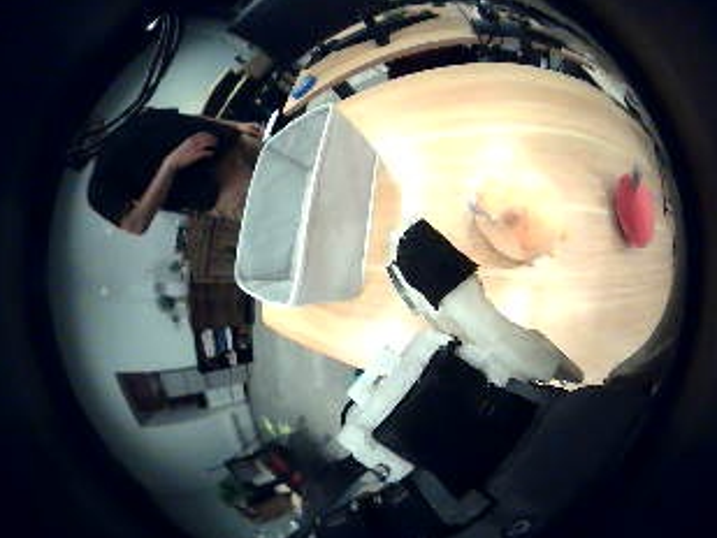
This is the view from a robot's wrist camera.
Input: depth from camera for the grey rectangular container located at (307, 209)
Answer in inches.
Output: 8.6 in.
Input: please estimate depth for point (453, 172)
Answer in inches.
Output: 10.3 in.
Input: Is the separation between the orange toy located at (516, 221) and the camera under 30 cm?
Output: Yes.
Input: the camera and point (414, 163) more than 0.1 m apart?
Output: Yes.
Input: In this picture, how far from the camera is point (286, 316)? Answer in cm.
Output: 48.8 cm.
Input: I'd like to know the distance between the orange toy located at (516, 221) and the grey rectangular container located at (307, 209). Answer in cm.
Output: 24.0 cm.
